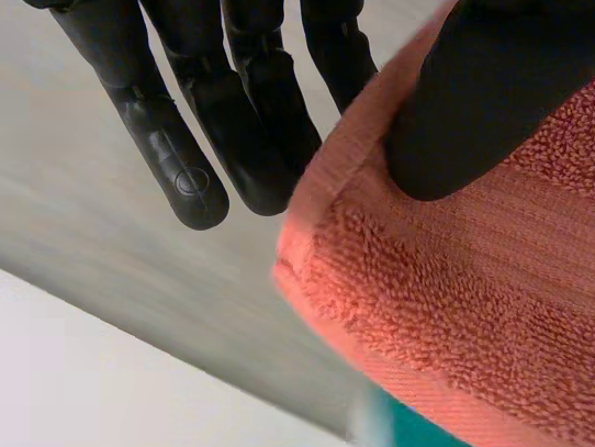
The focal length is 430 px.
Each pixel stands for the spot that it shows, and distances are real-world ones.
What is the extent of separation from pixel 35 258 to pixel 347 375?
17.69 inches

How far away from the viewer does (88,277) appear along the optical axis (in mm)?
579

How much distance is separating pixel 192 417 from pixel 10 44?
51.8 centimetres

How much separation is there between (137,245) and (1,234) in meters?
0.173

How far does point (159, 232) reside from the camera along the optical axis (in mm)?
575

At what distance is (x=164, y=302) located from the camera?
1.929 feet

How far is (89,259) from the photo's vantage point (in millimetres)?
576

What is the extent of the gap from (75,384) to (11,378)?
7.1 cm

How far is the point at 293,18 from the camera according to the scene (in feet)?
1.772

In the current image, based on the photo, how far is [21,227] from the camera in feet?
1.861

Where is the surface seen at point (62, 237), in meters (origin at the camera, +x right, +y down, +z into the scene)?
(-0.307, 0.018, 0.571)

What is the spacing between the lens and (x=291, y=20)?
0.540 meters

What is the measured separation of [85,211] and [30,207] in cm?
6.9

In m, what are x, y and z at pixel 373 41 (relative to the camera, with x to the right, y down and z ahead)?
(0.099, -0.236, 0.550)

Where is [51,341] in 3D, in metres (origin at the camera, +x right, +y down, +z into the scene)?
(-0.311, 0.148, 0.553)

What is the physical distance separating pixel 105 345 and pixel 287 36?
46.1 cm

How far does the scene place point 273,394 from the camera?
61.2 cm

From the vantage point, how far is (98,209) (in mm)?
568
